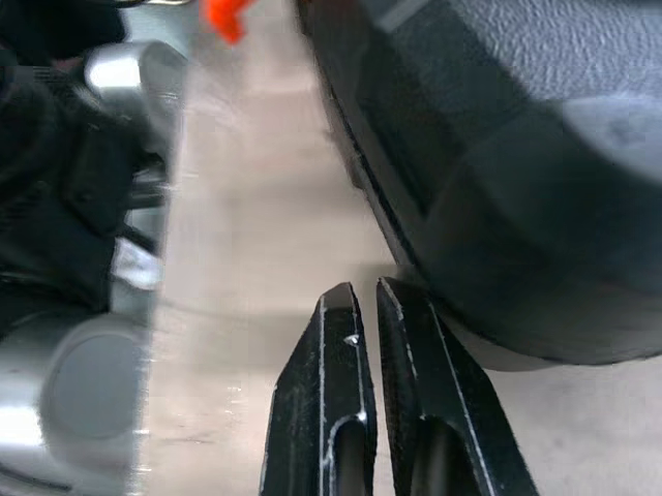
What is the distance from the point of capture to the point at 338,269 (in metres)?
0.125

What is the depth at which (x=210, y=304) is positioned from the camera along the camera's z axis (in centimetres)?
12.2

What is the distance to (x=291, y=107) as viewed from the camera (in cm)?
15.7

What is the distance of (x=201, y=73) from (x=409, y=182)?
12.8cm

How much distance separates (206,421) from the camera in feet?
0.363

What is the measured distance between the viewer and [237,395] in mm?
113

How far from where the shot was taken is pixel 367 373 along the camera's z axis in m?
0.066

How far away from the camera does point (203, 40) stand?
0.578ft

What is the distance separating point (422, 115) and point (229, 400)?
89mm

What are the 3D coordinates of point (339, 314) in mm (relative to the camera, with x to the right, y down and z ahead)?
(3, 13, 77)

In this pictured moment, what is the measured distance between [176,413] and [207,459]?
0.58 inches

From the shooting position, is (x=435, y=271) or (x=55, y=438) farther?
(x=55, y=438)

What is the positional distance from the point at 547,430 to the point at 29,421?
23.4 cm

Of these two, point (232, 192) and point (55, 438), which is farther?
point (55, 438)

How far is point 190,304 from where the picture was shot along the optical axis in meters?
0.122

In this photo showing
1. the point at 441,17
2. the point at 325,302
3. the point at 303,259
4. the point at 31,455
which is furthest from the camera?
the point at 31,455

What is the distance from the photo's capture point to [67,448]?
21.1 centimetres

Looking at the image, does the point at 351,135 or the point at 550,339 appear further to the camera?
the point at 351,135

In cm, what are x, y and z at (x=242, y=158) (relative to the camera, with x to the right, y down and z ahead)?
(-2.9, -3.1, 14.7)

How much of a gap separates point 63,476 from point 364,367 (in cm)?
23.3

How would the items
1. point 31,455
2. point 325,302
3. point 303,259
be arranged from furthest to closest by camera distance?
point 31,455 → point 303,259 → point 325,302

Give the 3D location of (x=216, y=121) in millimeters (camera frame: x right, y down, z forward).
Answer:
(-41, -47, 156)

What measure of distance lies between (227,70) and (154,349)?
114mm
